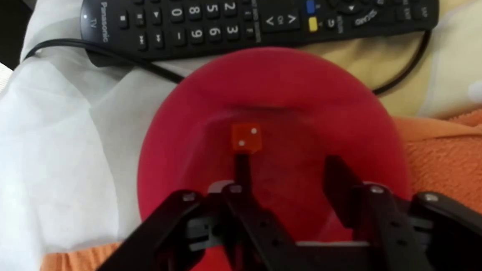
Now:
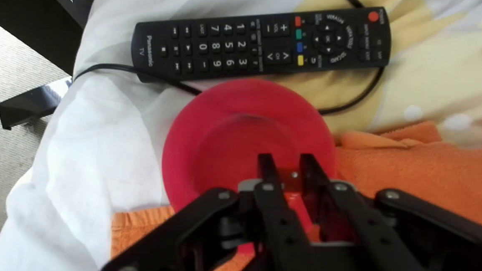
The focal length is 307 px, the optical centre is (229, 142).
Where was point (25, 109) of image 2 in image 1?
hidden
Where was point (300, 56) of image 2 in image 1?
[312, 18]
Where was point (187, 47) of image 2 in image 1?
[155, 13]
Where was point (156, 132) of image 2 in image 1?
[112, 132]
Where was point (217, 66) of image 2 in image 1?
[197, 37]
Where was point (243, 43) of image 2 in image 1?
[232, 5]
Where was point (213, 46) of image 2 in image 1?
[191, 10]
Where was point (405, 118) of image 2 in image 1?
[470, 99]
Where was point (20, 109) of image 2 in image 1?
hidden
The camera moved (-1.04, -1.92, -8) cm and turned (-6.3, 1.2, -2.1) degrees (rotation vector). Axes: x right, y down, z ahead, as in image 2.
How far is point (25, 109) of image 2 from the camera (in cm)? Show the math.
Match in image 1: hidden, so can't triangulate
Depth ≈ 84.6 cm
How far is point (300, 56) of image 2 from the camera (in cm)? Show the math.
Match in image 1: (312, 18)
Lens distortion: small
Corrected for the turn = (312, 18) rotated by (6.3, -1.2, 2.1) degrees = (315, -19)
Shift in y = -19 - 56 = -75 px
Pixels from centre = -19 - 142 = -161 px
Depth = (focal length × move down - pixels from centre × move ahead) / shift = (307 × (-1.92) - (-161) × (-8)) / (-75) = (-589.44 - 1288) / (-75) = -1877.44 / (-75) = 25.0 cm
